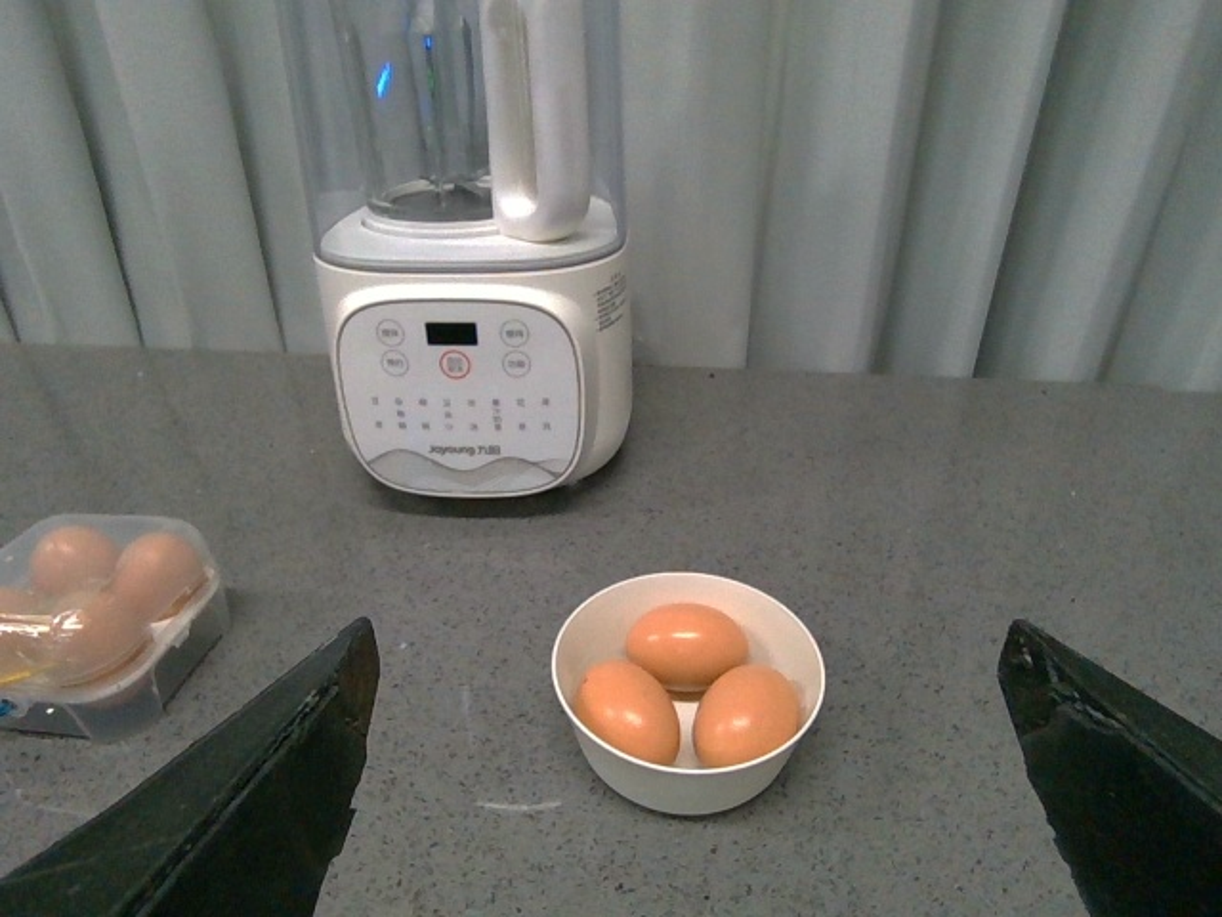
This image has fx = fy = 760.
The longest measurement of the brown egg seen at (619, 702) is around 2 in.
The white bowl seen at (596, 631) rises 2 in from the work surface.
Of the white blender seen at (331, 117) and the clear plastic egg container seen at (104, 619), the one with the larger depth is the white blender.
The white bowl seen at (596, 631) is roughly 5 in across.
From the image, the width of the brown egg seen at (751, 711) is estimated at 2 in.
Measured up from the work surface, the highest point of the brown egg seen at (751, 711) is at 2 in.
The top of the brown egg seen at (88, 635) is 2 in above the work surface.
